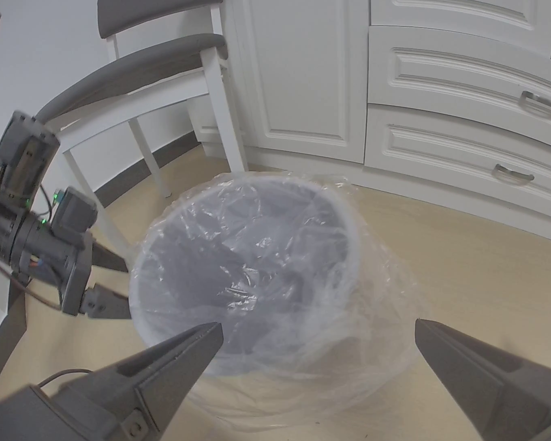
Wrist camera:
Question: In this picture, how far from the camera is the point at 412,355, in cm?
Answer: about 26.1 cm

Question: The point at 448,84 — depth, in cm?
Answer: about 29.6 cm

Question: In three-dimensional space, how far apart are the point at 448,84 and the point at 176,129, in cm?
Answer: about 120.3 cm

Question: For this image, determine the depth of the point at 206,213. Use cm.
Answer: about 25.2 cm

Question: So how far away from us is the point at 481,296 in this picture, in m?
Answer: about 0.283 m

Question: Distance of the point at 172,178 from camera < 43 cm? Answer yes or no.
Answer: no

